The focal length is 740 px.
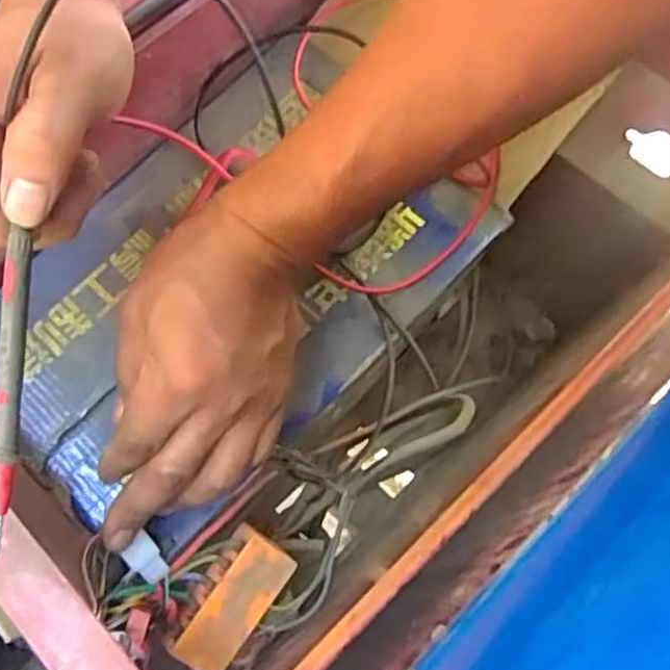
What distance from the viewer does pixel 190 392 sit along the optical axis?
317mm

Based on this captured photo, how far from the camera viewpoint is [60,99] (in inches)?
10.07

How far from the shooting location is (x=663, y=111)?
53.7 centimetres

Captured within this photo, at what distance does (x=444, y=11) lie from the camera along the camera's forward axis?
0.283 meters

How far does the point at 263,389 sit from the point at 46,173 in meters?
0.141

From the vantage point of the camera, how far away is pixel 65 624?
10.48 inches

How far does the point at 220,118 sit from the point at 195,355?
0.212 meters

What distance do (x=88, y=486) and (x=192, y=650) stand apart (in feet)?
0.346

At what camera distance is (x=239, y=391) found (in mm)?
330

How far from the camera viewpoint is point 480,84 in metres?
0.286

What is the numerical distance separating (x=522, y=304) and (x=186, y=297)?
1.421 feet

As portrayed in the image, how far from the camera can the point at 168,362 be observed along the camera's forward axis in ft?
1.030

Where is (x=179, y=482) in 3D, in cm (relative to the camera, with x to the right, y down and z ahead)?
(-7.7, 7.1, 34.7)

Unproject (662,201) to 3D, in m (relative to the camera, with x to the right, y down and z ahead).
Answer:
(0.200, -0.086, 0.539)

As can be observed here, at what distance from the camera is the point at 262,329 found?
0.342 metres

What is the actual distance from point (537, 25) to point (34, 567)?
0.266 m

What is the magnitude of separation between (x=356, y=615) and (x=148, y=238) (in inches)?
10.20

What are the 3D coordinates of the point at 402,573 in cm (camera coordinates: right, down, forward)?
(2.1, 9.2, 29.7)
